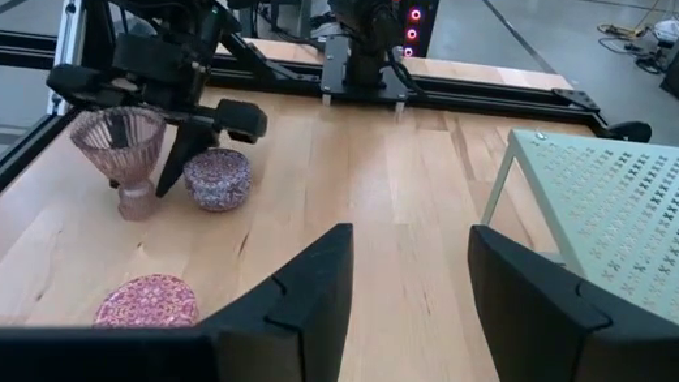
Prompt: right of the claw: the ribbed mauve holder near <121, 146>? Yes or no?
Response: no

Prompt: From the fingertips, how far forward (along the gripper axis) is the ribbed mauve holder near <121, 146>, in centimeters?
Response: 26.4cm

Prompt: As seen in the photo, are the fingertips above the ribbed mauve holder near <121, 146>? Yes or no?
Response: no

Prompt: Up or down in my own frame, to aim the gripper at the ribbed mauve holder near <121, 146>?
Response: down

